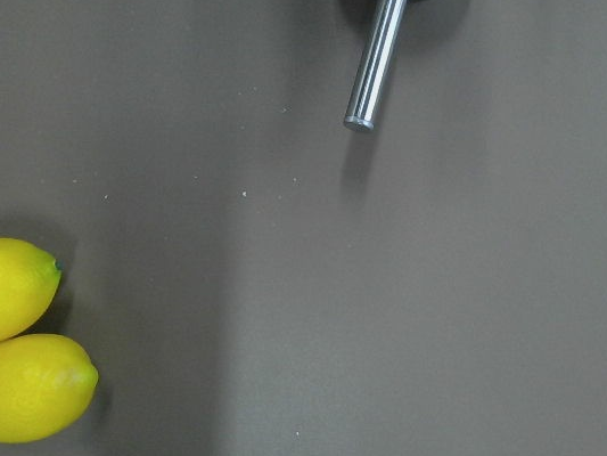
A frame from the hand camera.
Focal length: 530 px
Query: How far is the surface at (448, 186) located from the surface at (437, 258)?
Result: 52 mm
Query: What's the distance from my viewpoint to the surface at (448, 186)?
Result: 373 mm
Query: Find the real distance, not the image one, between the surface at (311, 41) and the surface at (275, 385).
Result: 247 mm
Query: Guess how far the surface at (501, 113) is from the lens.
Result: 370 mm
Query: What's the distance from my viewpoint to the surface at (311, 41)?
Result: 373 mm
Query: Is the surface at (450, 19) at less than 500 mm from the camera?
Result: Yes
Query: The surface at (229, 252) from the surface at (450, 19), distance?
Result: 229 mm
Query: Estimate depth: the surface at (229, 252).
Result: 379 mm
